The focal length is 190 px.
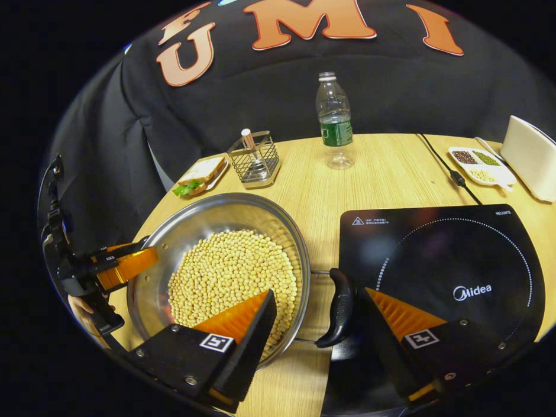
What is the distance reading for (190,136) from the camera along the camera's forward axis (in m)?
0.629

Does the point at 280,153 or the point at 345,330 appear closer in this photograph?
the point at 345,330

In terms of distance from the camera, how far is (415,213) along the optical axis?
0.175 meters

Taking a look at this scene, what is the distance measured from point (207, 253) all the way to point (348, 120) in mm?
341

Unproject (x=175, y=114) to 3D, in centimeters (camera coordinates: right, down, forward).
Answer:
(-41.7, -40.2, 56.8)

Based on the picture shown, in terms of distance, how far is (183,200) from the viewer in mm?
465

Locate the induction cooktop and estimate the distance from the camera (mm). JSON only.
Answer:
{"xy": [443, 260], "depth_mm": 123}

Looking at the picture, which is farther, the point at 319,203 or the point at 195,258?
the point at 319,203

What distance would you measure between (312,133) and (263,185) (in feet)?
1.053

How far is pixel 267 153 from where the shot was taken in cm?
39.3

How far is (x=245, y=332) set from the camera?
0.274ft

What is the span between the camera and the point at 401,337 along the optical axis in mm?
57

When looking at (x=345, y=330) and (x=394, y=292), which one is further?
(x=394, y=292)

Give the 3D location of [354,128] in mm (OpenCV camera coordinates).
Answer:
(229, -291, 512)

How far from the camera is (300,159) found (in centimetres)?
44.9

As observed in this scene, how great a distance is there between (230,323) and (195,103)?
28.41 inches

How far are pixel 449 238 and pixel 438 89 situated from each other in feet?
1.801

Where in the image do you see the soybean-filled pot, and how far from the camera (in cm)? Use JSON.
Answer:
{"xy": [218, 260], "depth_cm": 24.8}

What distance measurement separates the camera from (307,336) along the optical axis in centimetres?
15.6
